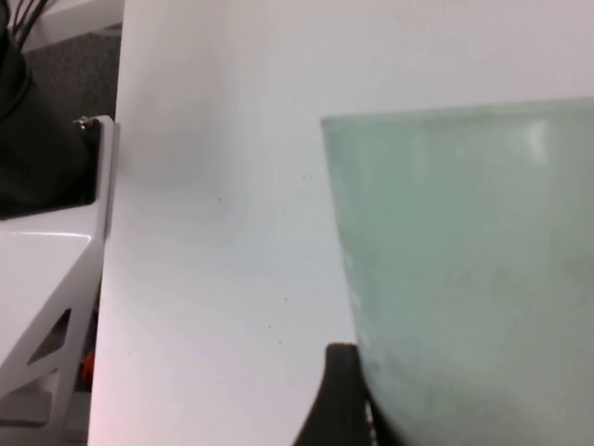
Which of the two, the spot at pixel <239, 349> or the spot at pixel <409, 22>, is further from the camera?
Answer: spot at pixel <409, 22>
Quick one: depth of the spot at pixel <282, 268>? Measure in inches. No need to be exact. Leave out the unit.
Answer: 15
Tell me the distance from the viewpoint to the spot at pixel <177, 406>. Measure in inches. No need to be exact. Leave out the unit.
Answer: 13
Is it the spot at pixel <587, 59> or the spot at pixel <273, 356> that's closer to the camera?
Answer: spot at pixel <273, 356>
What's the camera's distance to the spot at pixel <232, 159>? Measure in inches. No need to be exact. Leave out the unit.
Answer: 17
Tell me how far it is between the spot at pixel <587, 59> and the spot at pixel <282, 268>. Measure in inches. No need to be exact. Leave out the unit.
Answer: 11
